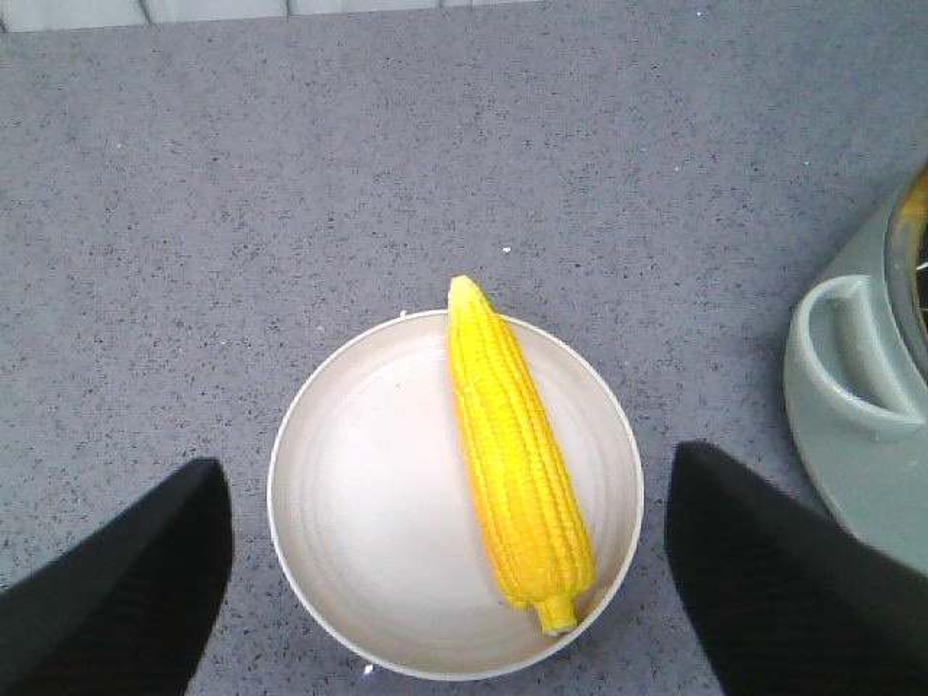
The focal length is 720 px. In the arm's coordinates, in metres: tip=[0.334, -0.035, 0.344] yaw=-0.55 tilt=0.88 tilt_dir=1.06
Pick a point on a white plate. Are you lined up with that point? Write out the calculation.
White plate: pixel (363, 508)
Going straight down, the gripper lands at: (459, 637)
Error right in the image ≈ -0.051 m
Error up in the image ≈ 0.064 m
Image right, in the arm's axes = (cos(yaw), sin(yaw)) = (cos(-0.55), sin(-0.55)) = (0.853, -0.523)
Image up, in the arm's axes = (-sin(yaw), cos(yaw)) = (0.523, 0.853)
Move = error right × image right + error up × image up = -0.051 × (0.853, -0.523) + 0.064 × (0.523, 0.853) = (-0.010, 0.081) m
Goal = tip + move = (0.334, -0.035) + (-0.010, 0.081) = (0.324, 0.046) m
Length of the move = √((-0.010)² + 0.081²) = 0.082 m
Lined up (within 0.02 m)? 0.082 ≥ 0.02, so no
